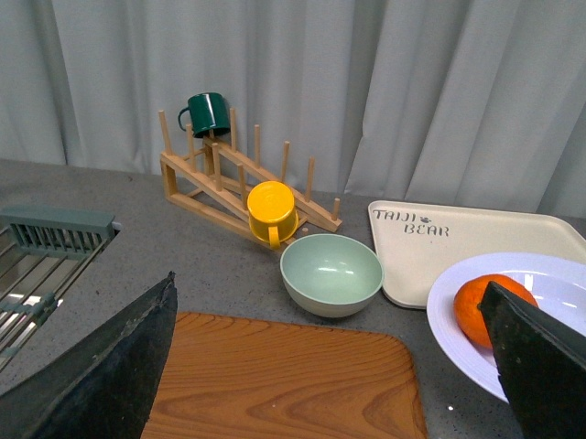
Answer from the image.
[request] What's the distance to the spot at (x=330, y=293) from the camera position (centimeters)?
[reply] around 51.0 centimeters
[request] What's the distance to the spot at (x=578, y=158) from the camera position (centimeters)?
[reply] around 68.9 centimeters
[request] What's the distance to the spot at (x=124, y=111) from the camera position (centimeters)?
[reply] around 73.7 centimeters
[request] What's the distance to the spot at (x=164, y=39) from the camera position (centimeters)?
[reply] around 64.8 centimeters
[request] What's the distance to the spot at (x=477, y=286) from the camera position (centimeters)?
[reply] around 39.8 centimeters
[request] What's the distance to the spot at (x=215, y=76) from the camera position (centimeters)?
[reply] around 67.9 centimeters
